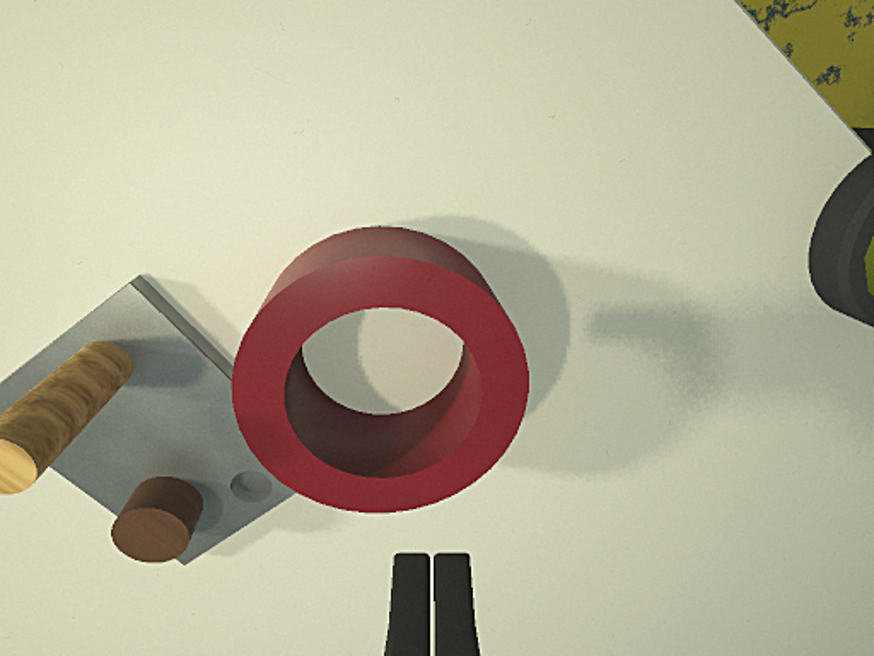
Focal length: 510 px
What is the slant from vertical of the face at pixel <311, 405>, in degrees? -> 0
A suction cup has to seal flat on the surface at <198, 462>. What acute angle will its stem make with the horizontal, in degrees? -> 90
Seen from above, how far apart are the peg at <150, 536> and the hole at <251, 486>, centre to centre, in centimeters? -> 4
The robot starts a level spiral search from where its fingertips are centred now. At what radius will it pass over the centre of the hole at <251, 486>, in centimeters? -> 11
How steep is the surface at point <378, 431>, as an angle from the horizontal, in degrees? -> 90
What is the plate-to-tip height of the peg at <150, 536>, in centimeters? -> 2
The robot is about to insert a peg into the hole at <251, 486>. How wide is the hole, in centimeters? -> 2
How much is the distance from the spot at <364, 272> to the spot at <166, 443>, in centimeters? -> 14
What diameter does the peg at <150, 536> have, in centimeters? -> 3
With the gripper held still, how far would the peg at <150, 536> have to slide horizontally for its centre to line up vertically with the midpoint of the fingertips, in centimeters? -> 15
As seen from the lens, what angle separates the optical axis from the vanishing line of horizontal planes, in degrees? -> 66
